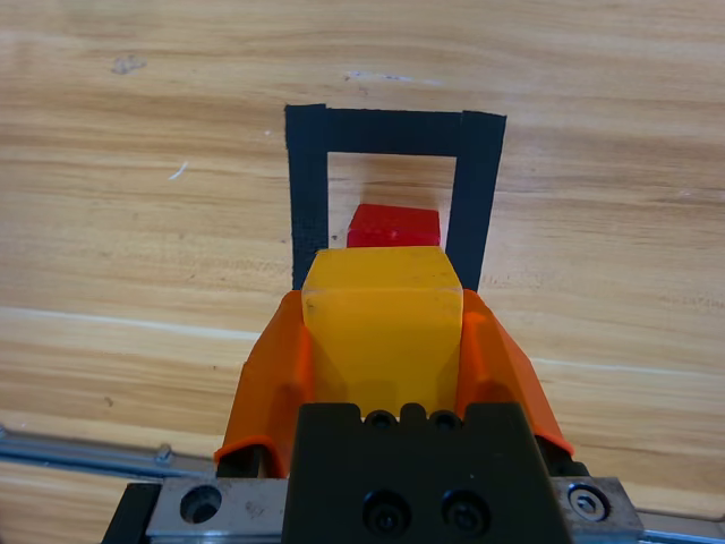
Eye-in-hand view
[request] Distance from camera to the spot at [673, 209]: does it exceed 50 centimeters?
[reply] No
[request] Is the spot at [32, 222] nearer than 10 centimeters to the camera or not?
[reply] No
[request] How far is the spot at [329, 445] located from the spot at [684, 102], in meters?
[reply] 0.211 meters
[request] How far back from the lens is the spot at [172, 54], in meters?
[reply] 0.205 meters
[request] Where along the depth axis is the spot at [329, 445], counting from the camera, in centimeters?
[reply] 7.5 centimeters
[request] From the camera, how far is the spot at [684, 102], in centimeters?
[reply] 18.8 centimeters
